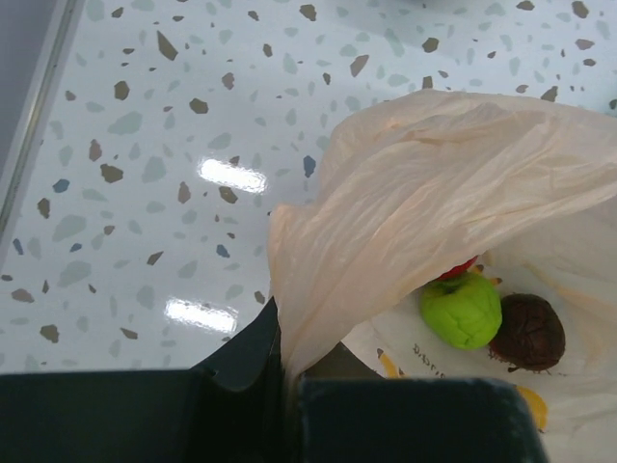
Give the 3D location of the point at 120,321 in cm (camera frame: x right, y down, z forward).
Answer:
(-18.6, 8.4, 35.8)

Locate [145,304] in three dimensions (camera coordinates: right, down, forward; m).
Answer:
(-0.164, 0.067, 0.360)

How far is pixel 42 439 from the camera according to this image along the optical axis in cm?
2.9

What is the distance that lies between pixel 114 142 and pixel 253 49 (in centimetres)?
16.4

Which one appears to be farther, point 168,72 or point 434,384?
point 168,72

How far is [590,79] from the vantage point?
1.319 ft

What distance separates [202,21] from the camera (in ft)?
1.218

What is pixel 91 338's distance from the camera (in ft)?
1.167

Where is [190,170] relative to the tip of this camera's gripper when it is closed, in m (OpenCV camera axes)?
(-0.113, -0.087, 0.218)

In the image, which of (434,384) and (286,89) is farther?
(286,89)

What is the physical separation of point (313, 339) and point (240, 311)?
0.287 meters

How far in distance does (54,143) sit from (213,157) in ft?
0.500

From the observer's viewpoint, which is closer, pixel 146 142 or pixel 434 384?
pixel 434 384

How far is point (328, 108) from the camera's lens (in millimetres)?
379

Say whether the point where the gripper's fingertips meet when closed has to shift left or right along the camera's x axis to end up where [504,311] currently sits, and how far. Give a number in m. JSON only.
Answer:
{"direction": "right", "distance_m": 0.183}

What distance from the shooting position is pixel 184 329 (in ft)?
1.189

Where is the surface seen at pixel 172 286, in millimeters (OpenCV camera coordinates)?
(-138, 51, 363)

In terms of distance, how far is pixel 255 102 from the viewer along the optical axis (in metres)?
0.373

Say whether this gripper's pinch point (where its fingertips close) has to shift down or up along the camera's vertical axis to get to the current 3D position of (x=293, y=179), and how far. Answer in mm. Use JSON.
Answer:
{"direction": "up", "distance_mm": 79}

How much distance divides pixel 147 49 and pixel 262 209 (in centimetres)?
19.4

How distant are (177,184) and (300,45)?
18.6 centimetres

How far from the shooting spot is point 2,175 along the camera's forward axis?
364mm

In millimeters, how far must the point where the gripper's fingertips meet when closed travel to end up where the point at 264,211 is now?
232

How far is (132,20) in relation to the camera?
36.6 cm

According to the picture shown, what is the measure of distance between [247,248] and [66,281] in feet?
0.573
